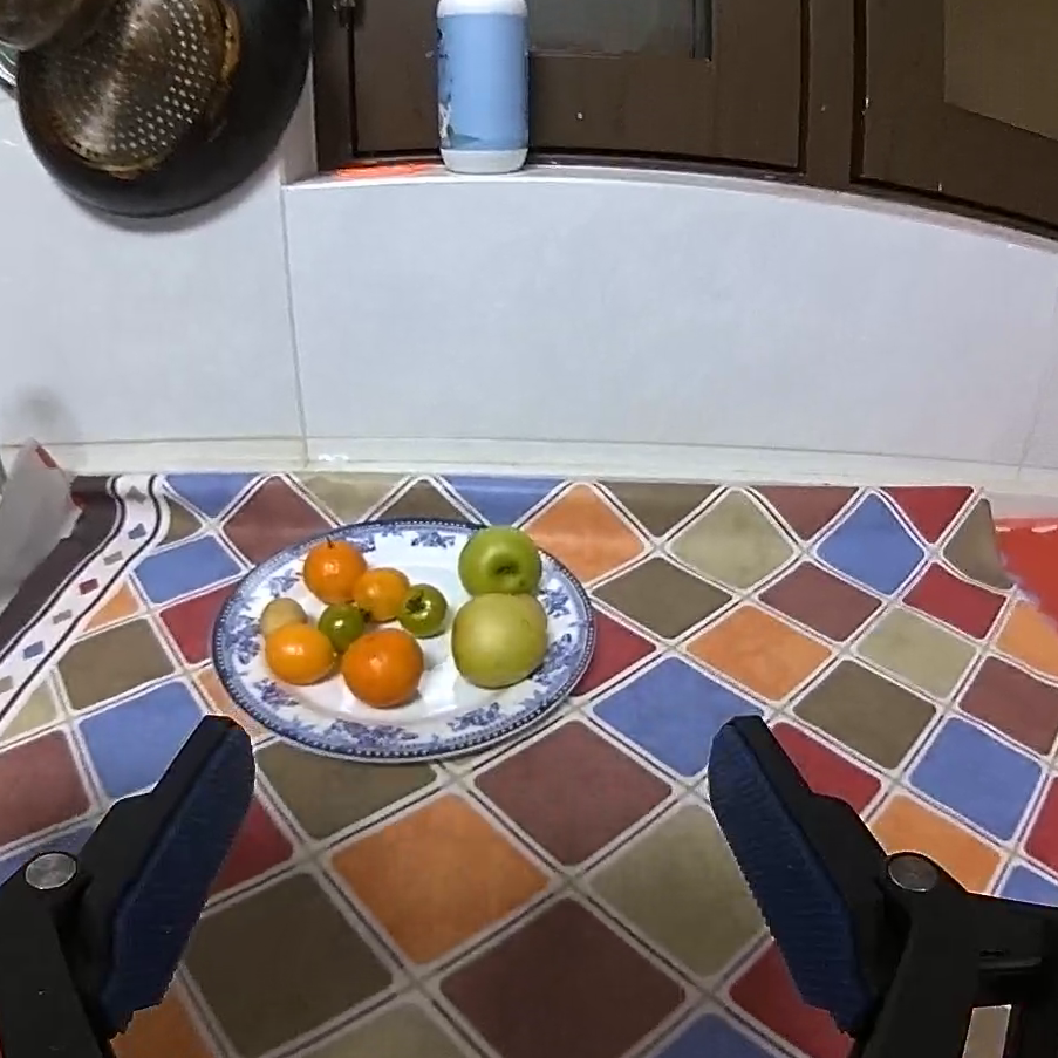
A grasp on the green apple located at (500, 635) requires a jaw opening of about 5 cm.
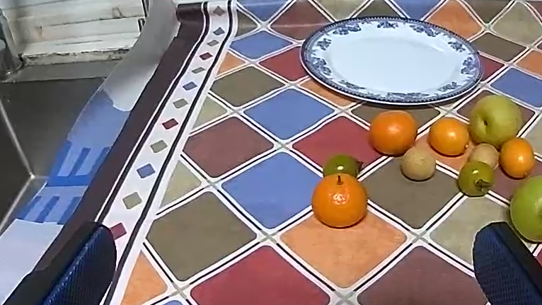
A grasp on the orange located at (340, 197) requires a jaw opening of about 4 cm.
